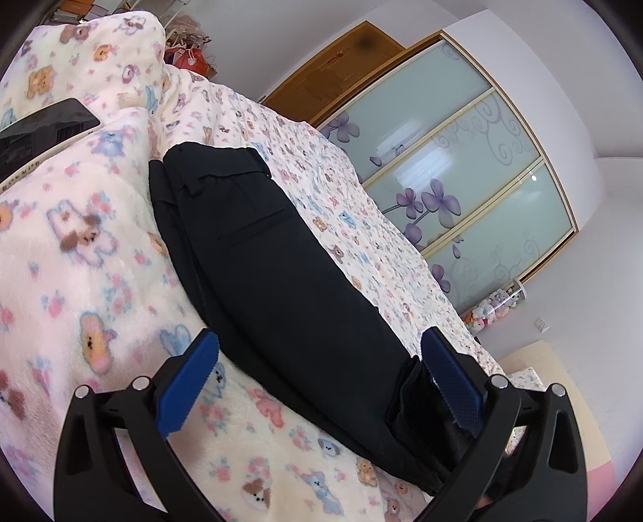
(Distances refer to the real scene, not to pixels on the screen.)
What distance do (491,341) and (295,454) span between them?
7.499ft

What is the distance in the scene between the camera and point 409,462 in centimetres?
20.8

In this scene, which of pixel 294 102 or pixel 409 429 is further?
pixel 294 102

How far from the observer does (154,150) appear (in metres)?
0.190

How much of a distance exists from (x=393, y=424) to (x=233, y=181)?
1.052 feet

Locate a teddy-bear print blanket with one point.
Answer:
(89, 257)

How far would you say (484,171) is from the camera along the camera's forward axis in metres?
1.835

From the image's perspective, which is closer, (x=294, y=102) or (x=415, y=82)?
(x=415, y=82)

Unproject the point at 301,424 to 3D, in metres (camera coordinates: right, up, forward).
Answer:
(-0.015, -0.123, 0.158)

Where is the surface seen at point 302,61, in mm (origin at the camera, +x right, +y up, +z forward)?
(-252, 2642, 2430)

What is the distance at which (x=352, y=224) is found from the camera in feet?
2.044

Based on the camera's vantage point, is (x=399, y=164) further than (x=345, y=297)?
Yes

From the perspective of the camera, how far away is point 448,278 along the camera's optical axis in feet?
7.288

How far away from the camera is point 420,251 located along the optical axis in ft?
7.300

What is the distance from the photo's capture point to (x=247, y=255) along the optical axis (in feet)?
0.684

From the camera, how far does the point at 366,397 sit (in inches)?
8.98

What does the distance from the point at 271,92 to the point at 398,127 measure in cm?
185.4

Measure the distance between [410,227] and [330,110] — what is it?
1389mm
